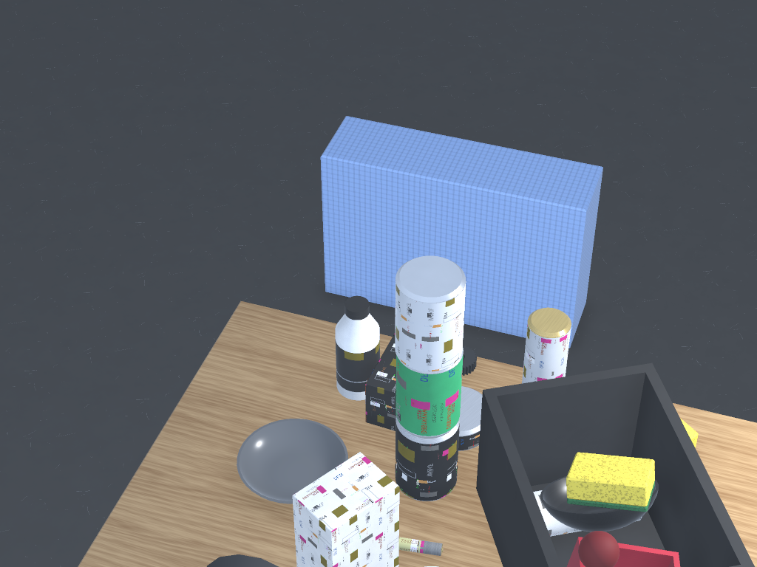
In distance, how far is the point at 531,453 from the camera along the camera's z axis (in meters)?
1.690

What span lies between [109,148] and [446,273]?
246.3 cm

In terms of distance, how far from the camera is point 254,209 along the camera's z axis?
3637 mm

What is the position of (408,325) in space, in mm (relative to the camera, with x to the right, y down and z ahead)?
(32, 45, 1528)

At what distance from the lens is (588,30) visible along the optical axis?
4.258 meters

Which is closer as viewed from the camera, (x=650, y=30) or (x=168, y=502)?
(x=168, y=502)

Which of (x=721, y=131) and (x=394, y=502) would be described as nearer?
(x=394, y=502)

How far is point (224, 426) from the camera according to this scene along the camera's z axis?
1807 millimetres

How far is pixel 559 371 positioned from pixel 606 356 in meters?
1.489

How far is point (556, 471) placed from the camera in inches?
67.79

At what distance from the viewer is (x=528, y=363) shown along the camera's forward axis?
5.854 ft

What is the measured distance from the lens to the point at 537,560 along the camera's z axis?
4.847ft

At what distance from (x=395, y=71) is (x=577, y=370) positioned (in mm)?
1253

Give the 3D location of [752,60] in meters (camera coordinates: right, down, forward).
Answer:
(1.068, -0.637, 4.136)

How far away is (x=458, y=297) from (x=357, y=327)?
28.5 cm

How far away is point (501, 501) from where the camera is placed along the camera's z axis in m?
1.605

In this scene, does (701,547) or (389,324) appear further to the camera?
(389,324)
